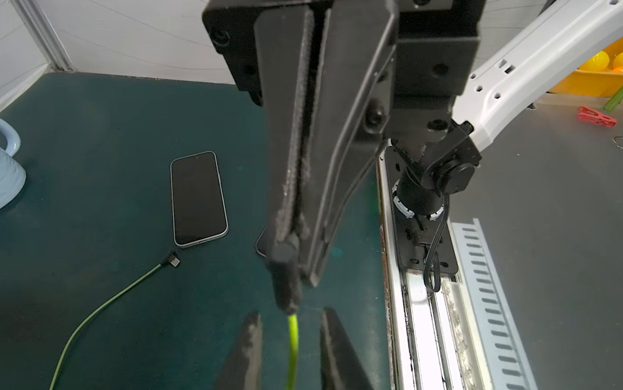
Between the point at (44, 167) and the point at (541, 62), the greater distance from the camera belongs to the point at (44, 167).
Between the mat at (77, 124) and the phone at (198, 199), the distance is 30.5 cm.
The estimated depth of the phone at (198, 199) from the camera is 42.8 cm.
